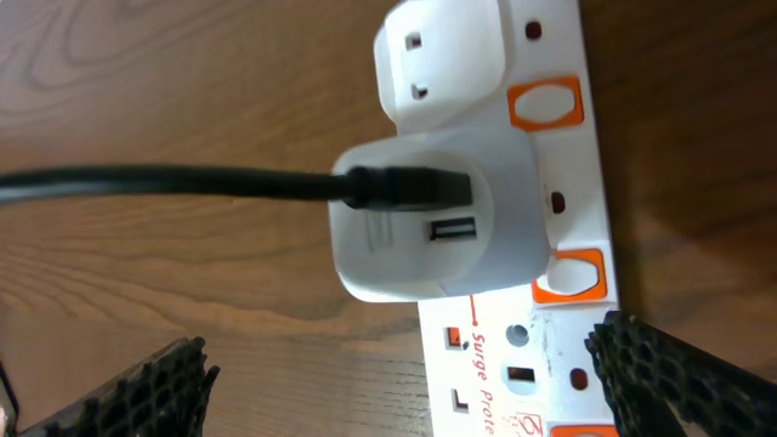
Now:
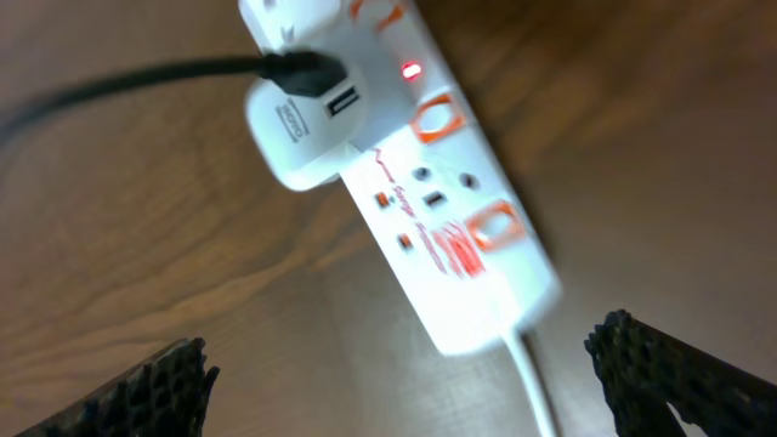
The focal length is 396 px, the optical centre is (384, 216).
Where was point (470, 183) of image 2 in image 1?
[582, 386]
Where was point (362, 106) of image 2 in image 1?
[474, 248]
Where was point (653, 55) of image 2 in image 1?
out of view
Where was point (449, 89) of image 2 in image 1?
[602, 246]
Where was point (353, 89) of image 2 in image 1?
[472, 220]
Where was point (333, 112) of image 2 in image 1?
[434, 235]
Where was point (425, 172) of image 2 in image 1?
[524, 335]
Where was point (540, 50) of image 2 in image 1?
[769, 242]
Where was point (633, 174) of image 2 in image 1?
out of view
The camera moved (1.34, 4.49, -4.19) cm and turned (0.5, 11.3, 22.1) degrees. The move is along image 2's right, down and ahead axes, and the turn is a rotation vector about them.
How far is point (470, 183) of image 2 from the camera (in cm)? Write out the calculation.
In image 1: (582, 386)
Lens distortion: small
With the camera's turn undone = (582, 386) rotated by (-0.5, -11.3, -22.1) degrees = (539, 310)
Parallax in y = 310 − 183 = 127 px
Pixels from centre = 310 − 216 = 94 px
Depth = (focal length × move down − pixels from centre × move ahead) ÷ parallax = (396 × 4.49 − 94 × (-4.19)) ÷ 127 = (1778.04 − (-393.86)) ÷ 127 = 2171.9 ÷ 127 = 17.1 cm
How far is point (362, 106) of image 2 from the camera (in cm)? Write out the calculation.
In image 1: (474, 248)
Lens distortion: small
With the camera's turn undone = (474, 248) rotated by (-0.5, -11.3, -22.1) degrees = (402, 230)
Parallax in y = 230 − 106 = 124 px
Pixels from centre = 230 − 216 = 14 px
Depth = (focal length × move down − pixels from centre × move ahead) ÷ parallax = (396 × 4.49 − 14 × (-4.19)) ÷ 124 = (1778.04 − (-58.66)) ÷ 124 = 1836.7 ÷ 124 = 14.8 cm
